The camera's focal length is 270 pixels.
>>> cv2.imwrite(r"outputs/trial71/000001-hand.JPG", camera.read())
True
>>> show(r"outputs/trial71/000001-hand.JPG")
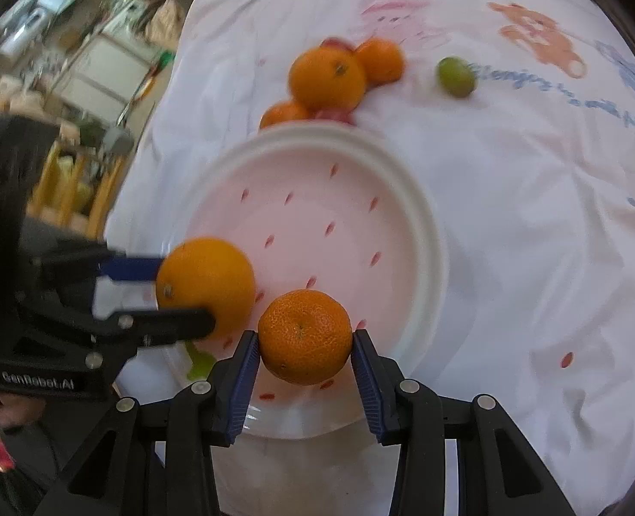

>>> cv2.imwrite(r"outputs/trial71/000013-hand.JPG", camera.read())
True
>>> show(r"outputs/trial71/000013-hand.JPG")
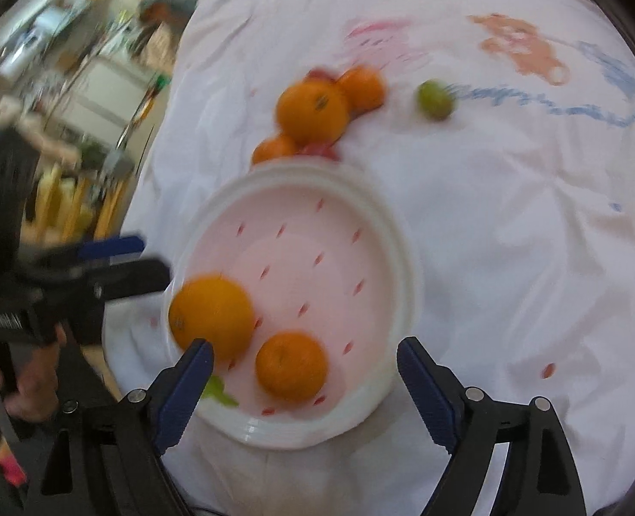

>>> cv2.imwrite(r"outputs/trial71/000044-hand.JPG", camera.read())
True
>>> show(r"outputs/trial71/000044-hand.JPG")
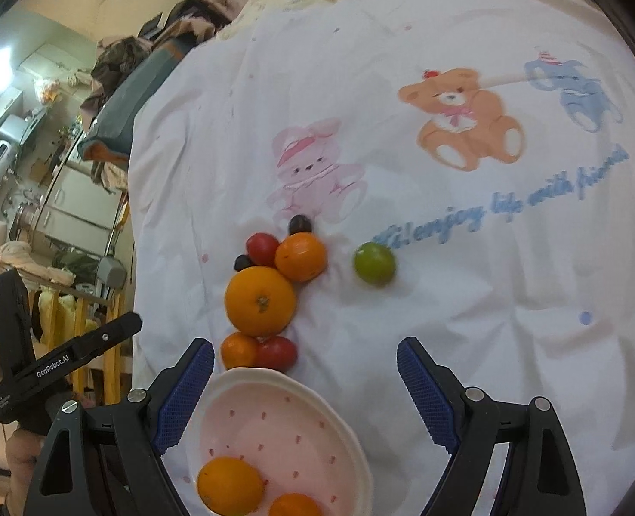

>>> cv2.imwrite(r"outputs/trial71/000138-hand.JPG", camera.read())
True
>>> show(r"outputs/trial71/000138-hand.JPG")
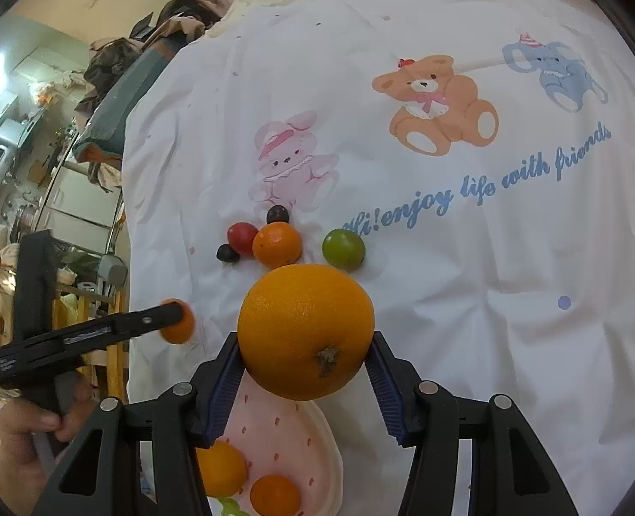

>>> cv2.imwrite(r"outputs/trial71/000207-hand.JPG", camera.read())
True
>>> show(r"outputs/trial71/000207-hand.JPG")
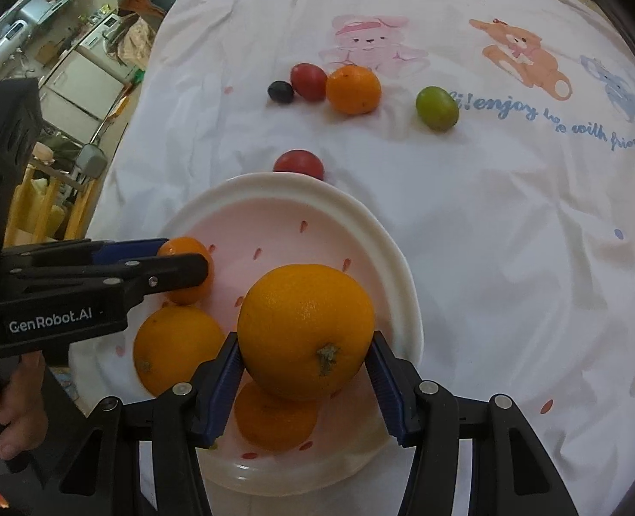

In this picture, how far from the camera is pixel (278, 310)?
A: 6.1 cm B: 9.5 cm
B
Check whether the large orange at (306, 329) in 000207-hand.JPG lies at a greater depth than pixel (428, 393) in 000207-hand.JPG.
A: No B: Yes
B
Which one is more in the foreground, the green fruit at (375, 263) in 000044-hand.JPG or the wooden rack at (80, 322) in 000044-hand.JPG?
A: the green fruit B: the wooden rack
A
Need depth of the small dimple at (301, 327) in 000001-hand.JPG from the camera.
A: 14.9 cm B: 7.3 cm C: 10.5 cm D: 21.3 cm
C
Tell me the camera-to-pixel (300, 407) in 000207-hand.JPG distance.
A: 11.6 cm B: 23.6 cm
A
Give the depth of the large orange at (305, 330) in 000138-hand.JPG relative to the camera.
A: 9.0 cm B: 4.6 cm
A
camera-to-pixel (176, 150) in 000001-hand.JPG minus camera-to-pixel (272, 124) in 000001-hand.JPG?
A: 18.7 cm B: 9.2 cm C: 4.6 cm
C
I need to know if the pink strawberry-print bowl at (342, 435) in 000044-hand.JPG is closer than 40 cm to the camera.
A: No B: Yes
B
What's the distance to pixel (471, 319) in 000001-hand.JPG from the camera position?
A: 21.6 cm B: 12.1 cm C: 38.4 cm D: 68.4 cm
B
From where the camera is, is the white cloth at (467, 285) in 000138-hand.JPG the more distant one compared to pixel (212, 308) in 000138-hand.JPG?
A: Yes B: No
B
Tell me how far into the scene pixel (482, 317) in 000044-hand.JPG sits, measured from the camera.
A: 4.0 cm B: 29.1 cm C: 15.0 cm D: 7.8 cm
C
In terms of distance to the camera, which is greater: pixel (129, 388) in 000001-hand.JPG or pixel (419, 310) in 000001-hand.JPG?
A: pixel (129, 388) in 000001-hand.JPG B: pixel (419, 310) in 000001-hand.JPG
A
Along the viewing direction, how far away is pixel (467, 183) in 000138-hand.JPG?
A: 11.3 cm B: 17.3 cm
B
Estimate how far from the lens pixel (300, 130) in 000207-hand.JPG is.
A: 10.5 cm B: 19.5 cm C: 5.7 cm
B
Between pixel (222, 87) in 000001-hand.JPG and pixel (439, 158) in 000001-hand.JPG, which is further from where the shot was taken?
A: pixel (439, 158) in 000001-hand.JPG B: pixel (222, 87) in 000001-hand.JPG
B
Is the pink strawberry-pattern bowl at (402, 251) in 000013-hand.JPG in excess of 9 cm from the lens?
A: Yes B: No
A
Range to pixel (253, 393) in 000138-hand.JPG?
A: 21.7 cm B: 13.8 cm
A
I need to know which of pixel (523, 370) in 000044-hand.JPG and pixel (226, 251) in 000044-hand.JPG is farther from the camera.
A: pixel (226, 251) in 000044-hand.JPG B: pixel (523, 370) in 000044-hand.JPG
A
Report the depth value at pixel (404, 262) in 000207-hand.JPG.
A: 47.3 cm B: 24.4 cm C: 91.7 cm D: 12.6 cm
D
